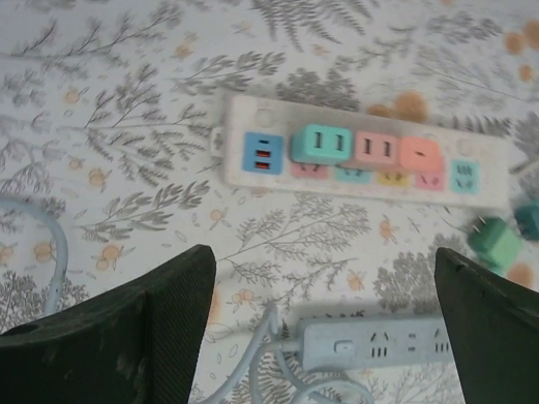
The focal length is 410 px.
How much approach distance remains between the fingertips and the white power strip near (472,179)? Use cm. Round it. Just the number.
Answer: 21
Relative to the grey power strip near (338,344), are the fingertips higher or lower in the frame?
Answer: Higher
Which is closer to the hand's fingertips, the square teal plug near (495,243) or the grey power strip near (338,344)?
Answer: grey power strip
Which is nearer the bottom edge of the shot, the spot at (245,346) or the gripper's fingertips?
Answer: The spot at (245,346)
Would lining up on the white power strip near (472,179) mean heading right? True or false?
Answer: True
